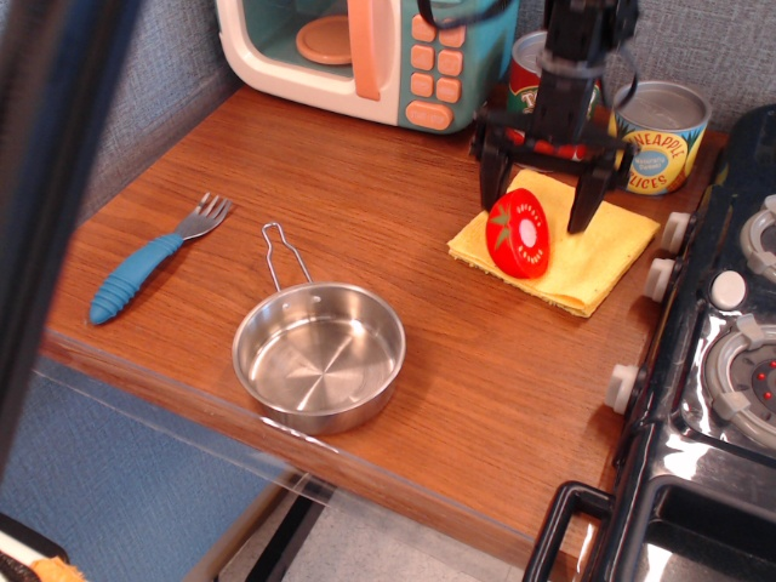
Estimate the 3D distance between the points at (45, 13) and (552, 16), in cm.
32.2
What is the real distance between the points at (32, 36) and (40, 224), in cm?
4.1
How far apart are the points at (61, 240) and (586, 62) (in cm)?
32.6
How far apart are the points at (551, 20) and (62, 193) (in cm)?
32.4
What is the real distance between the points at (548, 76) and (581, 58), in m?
0.022
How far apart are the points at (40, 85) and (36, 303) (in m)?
0.052
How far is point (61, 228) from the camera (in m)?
0.173
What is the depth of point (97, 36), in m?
0.160
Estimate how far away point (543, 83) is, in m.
0.432
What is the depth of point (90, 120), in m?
0.167
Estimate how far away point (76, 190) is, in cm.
17.2
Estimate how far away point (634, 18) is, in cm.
42.3
